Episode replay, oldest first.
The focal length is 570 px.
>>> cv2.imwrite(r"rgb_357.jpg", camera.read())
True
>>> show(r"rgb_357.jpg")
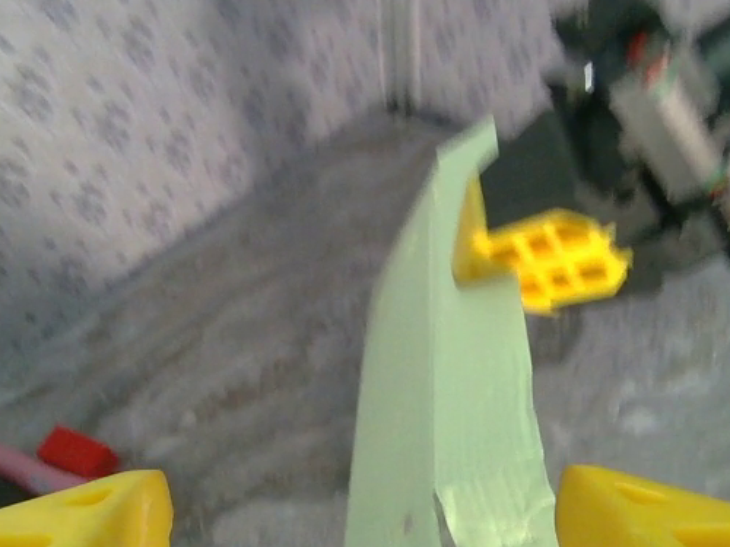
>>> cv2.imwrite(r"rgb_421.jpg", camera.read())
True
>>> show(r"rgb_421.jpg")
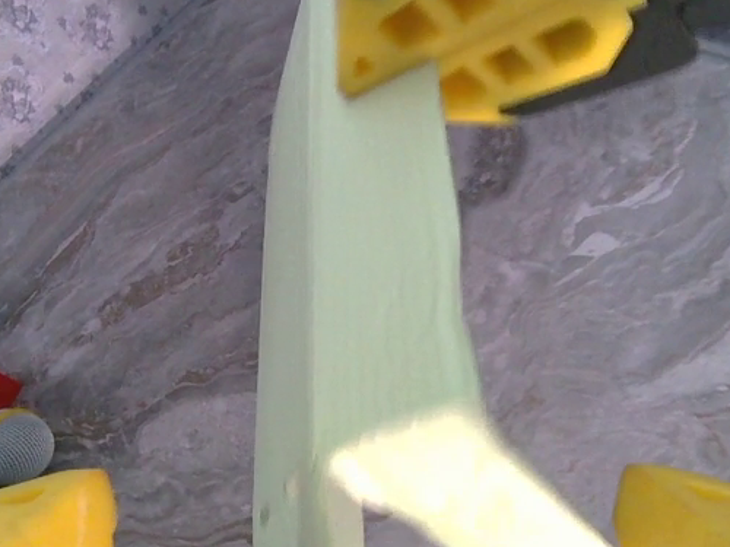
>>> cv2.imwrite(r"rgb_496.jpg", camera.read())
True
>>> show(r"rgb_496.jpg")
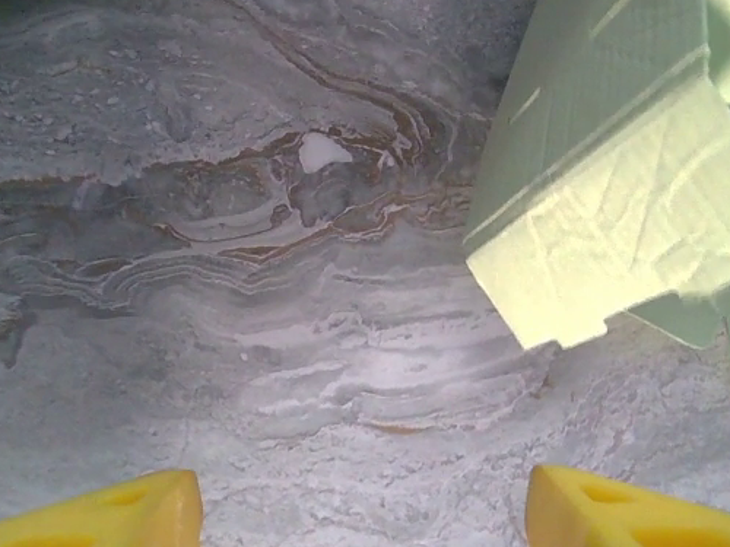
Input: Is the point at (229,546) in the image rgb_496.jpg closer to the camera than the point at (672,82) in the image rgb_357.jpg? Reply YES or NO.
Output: NO
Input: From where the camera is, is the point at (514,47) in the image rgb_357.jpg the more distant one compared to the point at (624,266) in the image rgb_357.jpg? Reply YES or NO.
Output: YES
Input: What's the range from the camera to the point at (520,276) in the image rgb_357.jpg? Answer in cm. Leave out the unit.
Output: 20.1
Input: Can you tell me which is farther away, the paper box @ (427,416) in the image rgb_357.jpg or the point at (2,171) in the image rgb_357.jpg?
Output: point at (2,171) in the image rgb_357.jpg
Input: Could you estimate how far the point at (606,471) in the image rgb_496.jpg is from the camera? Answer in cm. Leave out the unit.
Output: 21.5
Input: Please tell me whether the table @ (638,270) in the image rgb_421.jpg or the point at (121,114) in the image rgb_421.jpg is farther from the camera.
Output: point at (121,114) in the image rgb_421.jpg
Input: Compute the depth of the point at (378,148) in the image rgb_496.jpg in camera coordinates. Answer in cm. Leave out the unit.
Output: 24.2
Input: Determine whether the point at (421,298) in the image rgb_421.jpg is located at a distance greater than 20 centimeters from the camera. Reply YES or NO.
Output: NO
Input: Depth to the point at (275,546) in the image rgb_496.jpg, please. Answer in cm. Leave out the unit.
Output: 17.8
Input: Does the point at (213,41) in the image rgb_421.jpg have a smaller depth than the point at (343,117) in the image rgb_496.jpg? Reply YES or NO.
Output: NO
